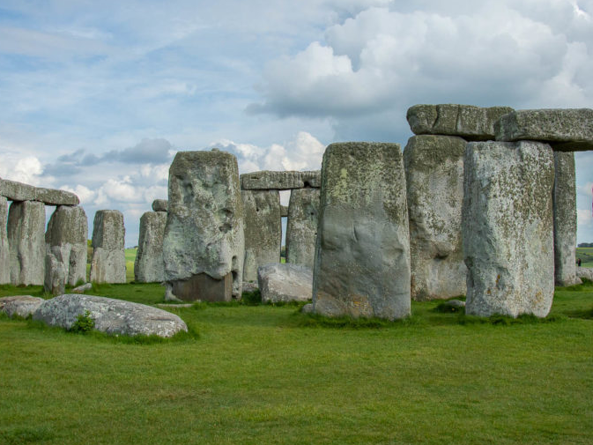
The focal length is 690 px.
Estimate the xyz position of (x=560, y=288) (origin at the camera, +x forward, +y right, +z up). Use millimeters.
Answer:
(17945, 6923, -1733)

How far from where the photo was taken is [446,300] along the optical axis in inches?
605

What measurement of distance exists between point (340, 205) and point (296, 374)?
4.00 meters

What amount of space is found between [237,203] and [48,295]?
5064 millimetres

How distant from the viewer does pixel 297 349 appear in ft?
28.9

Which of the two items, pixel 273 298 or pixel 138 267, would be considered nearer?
pixel 273 298

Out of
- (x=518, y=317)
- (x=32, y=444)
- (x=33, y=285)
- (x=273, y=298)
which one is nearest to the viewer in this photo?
(x=32, y=444)

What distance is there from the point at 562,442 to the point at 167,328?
5.60m

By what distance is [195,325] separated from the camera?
10503mm

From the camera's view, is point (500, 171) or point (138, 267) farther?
point (138, 267)

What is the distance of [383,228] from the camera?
35.1ft

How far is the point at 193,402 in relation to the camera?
632 cm

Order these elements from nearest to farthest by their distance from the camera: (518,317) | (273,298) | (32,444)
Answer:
(32,444) → (518,317) → (273,298)

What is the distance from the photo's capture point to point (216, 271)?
15.1 meters

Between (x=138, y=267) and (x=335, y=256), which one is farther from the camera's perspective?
(x=138, y=267)

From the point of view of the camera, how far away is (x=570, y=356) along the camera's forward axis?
318 inches

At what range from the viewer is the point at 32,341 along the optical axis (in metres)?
9.05

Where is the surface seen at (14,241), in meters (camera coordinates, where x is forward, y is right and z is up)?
(21.19, -8.38, -0.54)

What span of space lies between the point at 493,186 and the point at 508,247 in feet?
3.15

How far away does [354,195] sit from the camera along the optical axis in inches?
428

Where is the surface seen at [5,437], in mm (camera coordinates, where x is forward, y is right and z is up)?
(5328, -2144, -1585)

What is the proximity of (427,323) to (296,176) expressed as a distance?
13.7 metres

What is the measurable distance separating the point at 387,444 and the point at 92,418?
2.41m
